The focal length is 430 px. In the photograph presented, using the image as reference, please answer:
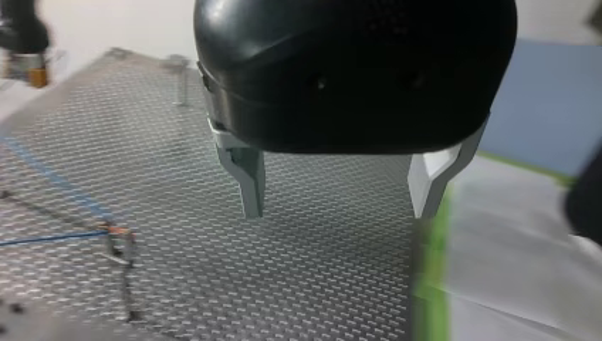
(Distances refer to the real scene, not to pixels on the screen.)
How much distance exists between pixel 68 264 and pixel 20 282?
0.058 m

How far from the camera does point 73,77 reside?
0.938 meters

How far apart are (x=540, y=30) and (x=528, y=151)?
14.07 inches

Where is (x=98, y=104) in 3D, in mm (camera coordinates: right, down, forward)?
(-418, -154, 881)

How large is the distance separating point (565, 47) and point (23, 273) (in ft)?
4.150

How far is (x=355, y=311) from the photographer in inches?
24.35

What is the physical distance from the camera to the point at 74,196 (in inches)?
26.93

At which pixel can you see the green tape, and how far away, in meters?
(428, 299), 0.661 meters

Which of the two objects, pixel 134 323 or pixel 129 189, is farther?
pixel 129 189

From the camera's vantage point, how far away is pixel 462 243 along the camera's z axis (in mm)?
770

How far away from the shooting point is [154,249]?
0.636 metres

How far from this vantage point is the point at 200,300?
587mm

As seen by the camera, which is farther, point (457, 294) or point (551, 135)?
point (551, 135)

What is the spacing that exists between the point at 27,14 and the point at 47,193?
0.264 m

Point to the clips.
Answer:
[117,237]

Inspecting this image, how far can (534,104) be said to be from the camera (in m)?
1.082

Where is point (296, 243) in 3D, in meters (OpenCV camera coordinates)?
(-0.014, 0.102, 0.696)

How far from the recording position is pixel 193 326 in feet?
1.828

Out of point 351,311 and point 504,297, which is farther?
point 504,297
